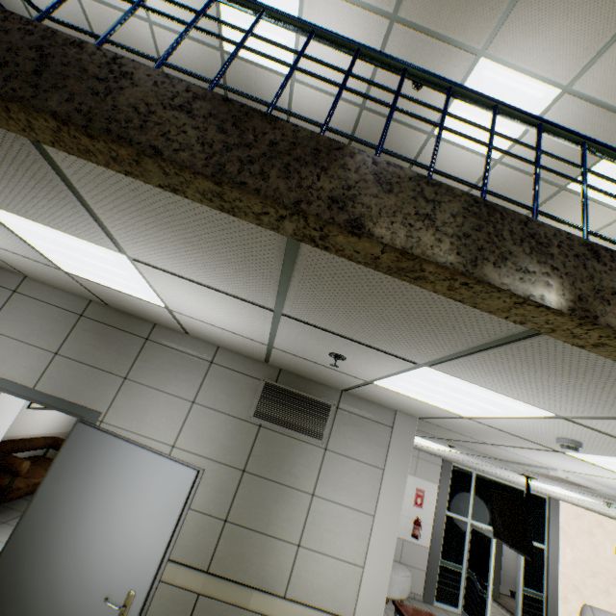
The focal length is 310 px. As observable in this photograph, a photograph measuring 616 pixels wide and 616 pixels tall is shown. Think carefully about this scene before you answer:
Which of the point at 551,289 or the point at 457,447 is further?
the point at 457,447

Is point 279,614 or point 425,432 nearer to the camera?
point 279,614

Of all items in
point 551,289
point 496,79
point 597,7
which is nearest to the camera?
point 551,289

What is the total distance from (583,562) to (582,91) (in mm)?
11485

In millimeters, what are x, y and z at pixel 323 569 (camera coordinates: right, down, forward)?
(166, 2731, 3219)

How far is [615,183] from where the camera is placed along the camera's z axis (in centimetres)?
154

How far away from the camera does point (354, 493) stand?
350cm

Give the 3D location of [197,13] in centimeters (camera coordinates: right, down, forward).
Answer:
(-51, -137, 143)

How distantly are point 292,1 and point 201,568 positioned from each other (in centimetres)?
602

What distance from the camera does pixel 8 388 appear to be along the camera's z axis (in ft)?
10.7

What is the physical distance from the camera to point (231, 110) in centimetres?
94

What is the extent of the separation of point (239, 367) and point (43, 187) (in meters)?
2.69

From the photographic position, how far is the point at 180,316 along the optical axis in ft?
9.69

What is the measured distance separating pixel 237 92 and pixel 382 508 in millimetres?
4006

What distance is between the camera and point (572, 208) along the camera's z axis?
4.52 m

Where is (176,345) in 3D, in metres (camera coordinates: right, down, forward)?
(-1.59, 0.45, 3.72)

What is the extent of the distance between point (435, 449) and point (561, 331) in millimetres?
7106

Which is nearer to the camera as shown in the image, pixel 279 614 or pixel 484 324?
pixel 484 324

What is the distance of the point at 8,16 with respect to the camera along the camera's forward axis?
92cm

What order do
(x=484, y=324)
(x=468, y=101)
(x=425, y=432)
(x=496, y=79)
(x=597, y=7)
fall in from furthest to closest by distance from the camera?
(x=425, y=432)
(x=496, y=79)
(x=597, y=7)
(x=468, y=101)
(x=484, y=324)

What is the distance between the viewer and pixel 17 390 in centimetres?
328

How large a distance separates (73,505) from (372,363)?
309 cm

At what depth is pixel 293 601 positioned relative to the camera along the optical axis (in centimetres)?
305
